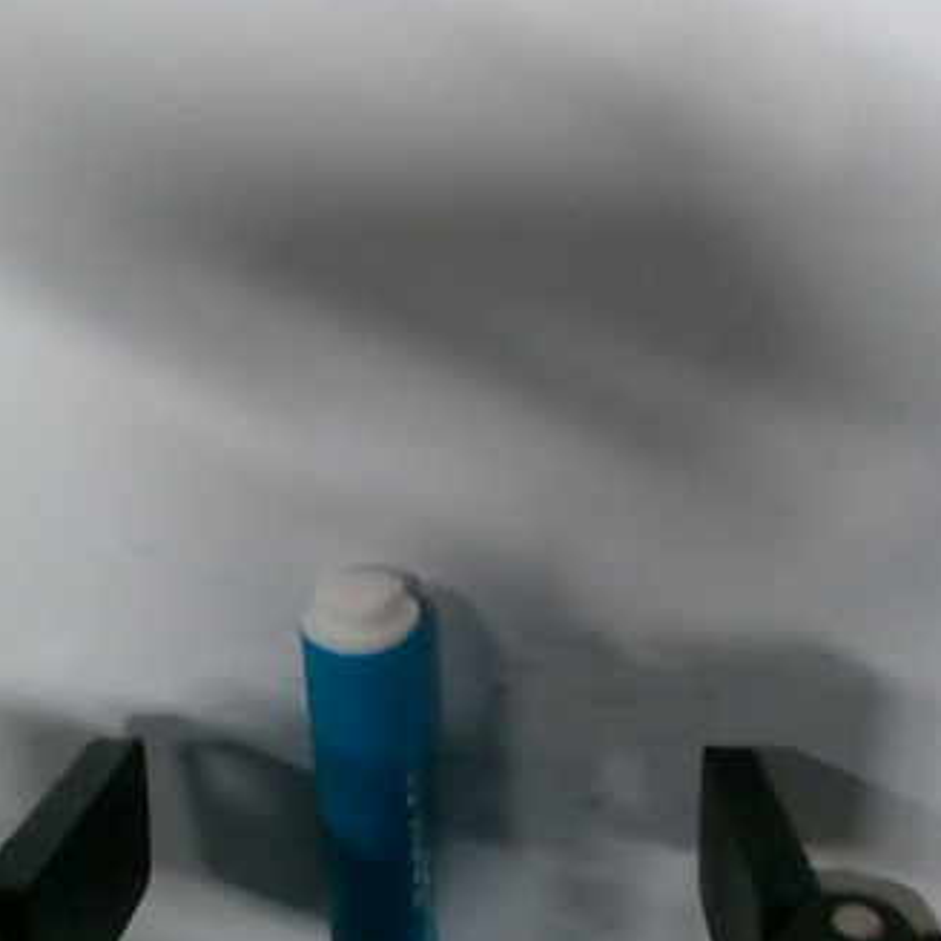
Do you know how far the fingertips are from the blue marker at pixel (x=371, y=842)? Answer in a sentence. The straight-line distance between the gripper tips and the blue marker at pixel (x=371, y=842) is 19 mm.
